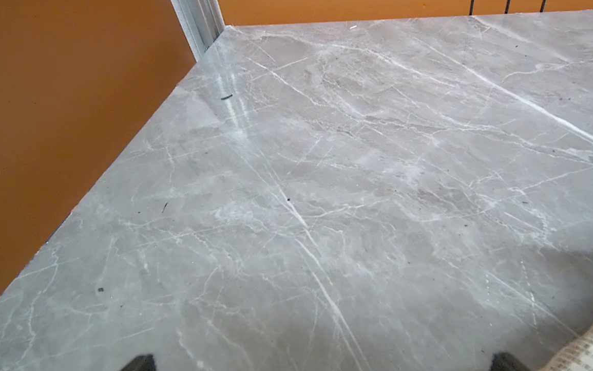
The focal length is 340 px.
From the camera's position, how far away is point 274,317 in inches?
7.48

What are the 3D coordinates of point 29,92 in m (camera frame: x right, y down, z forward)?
(-0.216, -0.071, 0.299)

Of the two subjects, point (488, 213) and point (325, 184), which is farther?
point (325, 184)

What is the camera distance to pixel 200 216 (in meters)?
0.250

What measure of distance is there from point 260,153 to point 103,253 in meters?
0.125

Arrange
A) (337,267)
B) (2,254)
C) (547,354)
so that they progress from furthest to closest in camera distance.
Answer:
(2,254)
(337,267)
(547,354)

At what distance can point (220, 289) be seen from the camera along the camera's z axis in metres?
0.209

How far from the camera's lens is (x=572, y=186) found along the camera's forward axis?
20.0 centimetres

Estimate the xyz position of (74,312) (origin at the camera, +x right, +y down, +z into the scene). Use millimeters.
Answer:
(-132, 71, 220)

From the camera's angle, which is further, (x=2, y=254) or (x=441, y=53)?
(x=441, y=53)

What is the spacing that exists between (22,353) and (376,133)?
0.848ft

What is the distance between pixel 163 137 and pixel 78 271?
0.414 feet

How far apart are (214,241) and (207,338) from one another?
2.34 inches

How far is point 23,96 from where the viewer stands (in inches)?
11.63

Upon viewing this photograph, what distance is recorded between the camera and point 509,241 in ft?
0.614

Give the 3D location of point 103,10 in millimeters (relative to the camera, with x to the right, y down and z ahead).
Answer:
(-190, -164, 357)

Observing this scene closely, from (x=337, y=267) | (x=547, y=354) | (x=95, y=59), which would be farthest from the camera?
(x=95, y=59)

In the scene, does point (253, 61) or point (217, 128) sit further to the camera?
point (253, 61)

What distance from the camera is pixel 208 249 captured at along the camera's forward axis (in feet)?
0.752

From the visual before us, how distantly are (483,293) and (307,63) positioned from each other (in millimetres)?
270

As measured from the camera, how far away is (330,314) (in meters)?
0.184

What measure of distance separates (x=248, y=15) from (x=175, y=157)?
256 millimetres

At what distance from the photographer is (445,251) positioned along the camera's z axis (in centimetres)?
19.2
